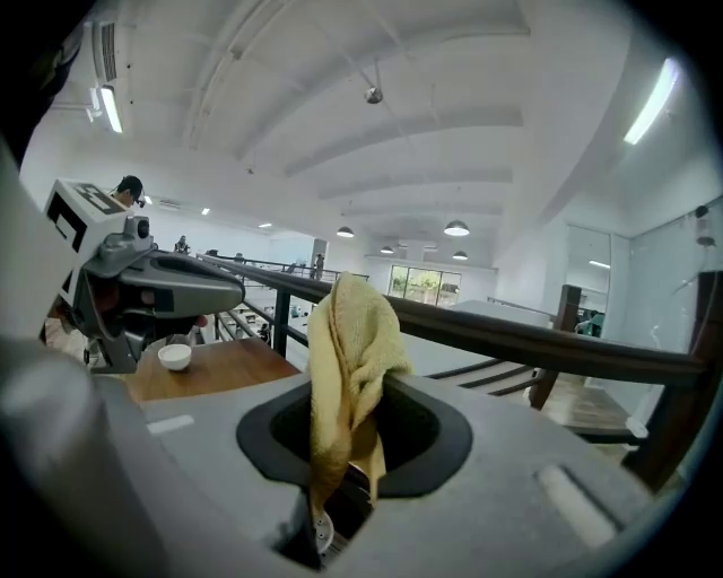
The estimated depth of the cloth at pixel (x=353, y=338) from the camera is 8.3 cm.
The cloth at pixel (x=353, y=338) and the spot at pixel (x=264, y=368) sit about 53.7 cm from each other.
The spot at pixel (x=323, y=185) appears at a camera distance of 455.8 cm.
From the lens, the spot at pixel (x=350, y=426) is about 6.8 cm away.
